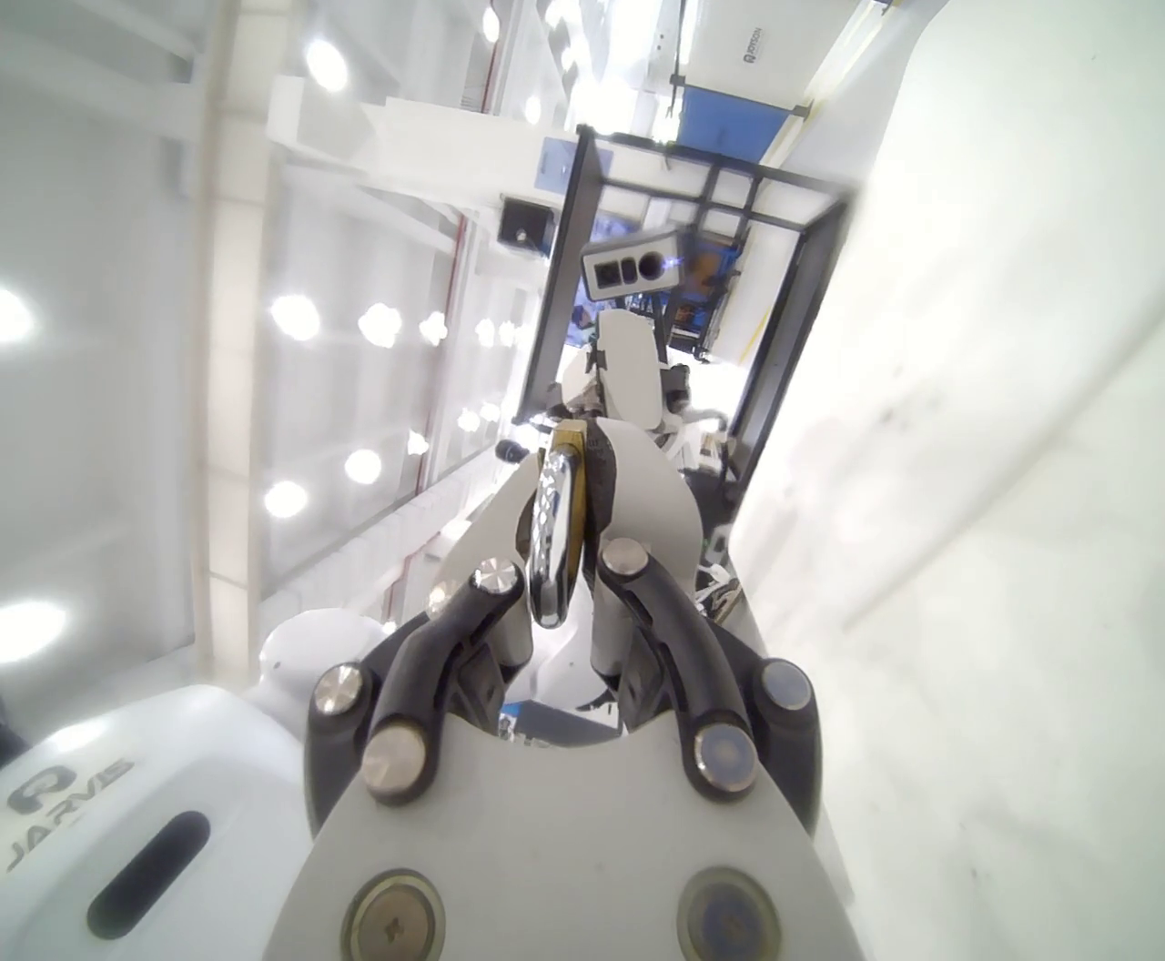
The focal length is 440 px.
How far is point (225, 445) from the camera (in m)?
3.391
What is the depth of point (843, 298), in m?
0.427
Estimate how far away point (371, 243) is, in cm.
410.8
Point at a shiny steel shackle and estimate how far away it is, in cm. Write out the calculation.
Pixel: (555, 521)
Opposite edges: (532, 521), (584, 526)
Size in the image = √((584 - 532)² + (526 - 521)²) = 52 px
True size ≈ 1.3 cm
Distance from the camera = focal length · true size / size in the image = 440 · 1.3 / 52 = 11.0 cm
